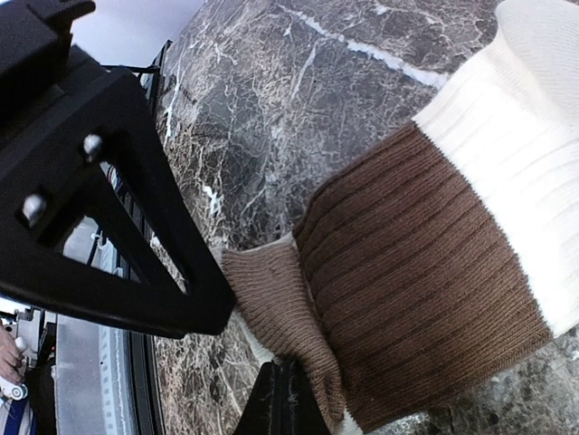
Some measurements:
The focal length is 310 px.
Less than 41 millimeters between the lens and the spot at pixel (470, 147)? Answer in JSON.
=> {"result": false}
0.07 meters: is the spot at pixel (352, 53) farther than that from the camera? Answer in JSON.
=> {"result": true}
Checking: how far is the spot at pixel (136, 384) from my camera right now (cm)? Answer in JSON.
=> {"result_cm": 18.6}
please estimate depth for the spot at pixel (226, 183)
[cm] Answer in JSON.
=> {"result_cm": 16.8}
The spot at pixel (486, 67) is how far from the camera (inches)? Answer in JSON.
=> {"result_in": 3.1}
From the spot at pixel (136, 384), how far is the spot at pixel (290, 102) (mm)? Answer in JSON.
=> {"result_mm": 213}
